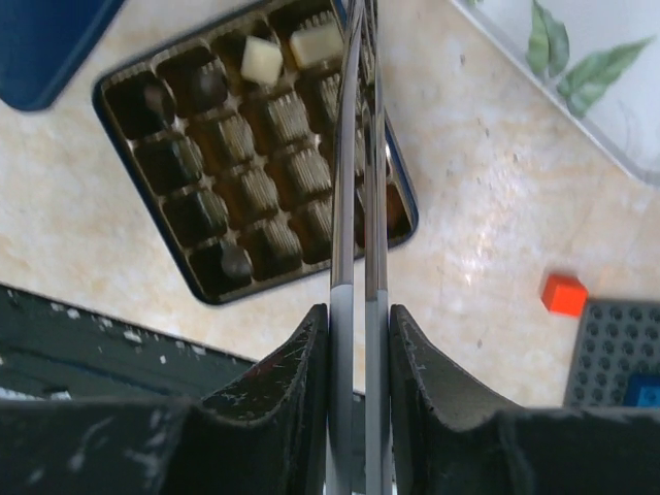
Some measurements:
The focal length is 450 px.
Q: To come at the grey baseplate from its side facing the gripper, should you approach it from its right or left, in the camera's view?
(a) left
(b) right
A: a
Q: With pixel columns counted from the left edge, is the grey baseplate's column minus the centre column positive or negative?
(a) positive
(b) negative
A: a
